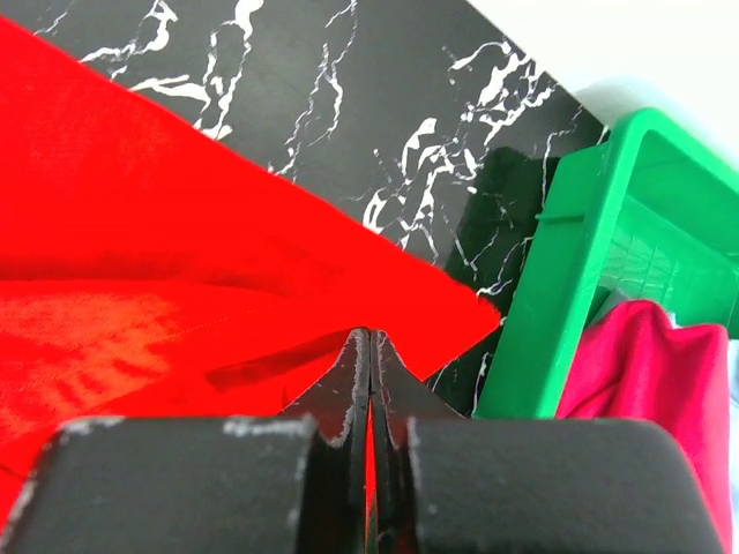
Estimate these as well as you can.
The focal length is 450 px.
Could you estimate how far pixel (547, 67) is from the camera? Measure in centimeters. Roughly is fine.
27 centimeters or so.

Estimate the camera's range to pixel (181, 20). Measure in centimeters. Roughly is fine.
Somewhere near 20 centimeters.

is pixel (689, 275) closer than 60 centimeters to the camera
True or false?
True

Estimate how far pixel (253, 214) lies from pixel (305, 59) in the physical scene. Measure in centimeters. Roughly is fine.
The distance is about 8 centimeters.

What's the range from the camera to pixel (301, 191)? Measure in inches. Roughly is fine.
Maybe 9 inches.

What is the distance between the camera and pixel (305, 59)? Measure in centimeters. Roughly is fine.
The camera is 22 centimeters from pixel (305, 59).

